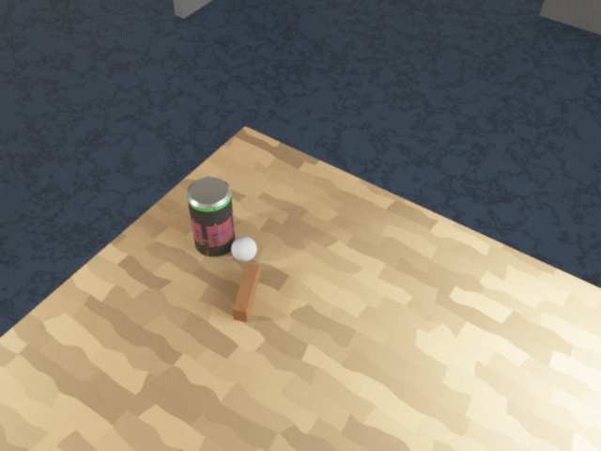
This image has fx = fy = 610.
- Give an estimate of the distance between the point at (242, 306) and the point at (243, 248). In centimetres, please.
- 10.3 centimeters
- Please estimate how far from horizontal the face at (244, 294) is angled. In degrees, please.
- 1°
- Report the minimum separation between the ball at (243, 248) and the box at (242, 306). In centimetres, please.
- 1.5 centimeters
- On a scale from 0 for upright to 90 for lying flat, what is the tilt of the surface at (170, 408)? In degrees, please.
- 90°
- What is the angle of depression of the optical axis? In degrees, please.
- 48°
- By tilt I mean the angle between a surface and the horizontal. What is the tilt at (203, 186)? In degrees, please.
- 0°
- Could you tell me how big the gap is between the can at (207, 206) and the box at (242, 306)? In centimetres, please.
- 5.0 centimeters
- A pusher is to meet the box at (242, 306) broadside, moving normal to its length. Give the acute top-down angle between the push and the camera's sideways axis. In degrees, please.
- 9°
